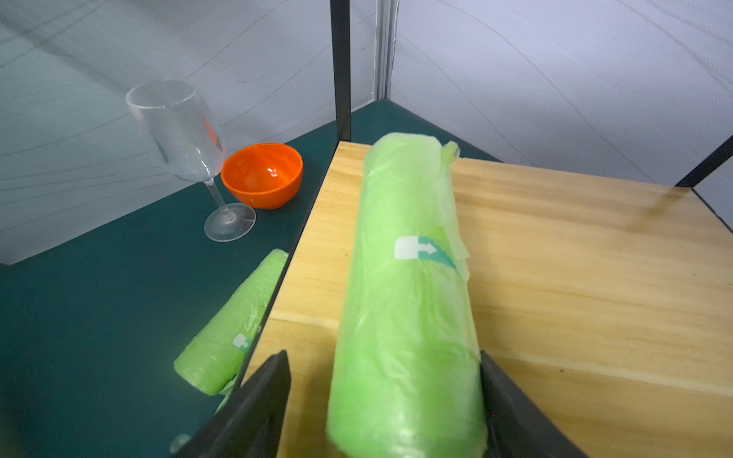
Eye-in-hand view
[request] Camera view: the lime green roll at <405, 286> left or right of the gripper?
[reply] right
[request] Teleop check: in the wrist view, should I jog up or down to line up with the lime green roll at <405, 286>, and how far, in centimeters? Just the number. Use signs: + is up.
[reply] +3
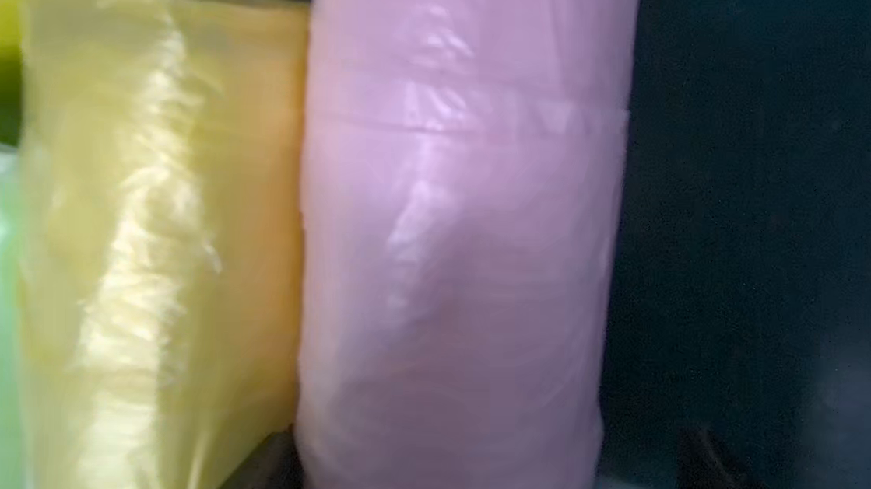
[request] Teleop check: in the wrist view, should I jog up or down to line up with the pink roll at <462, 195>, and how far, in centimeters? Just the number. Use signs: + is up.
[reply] +5
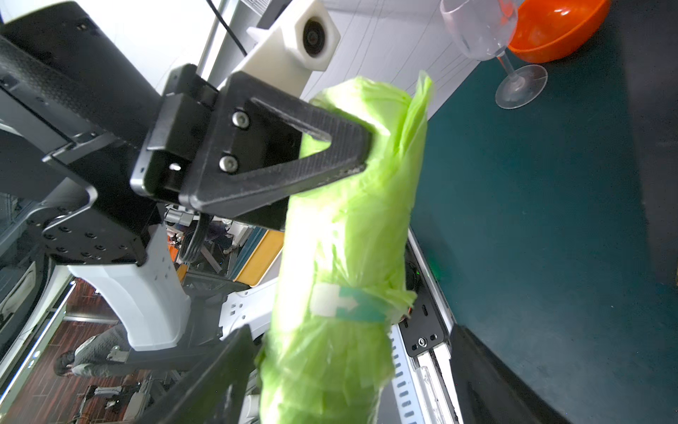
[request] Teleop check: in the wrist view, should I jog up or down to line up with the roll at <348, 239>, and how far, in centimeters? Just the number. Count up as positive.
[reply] +4
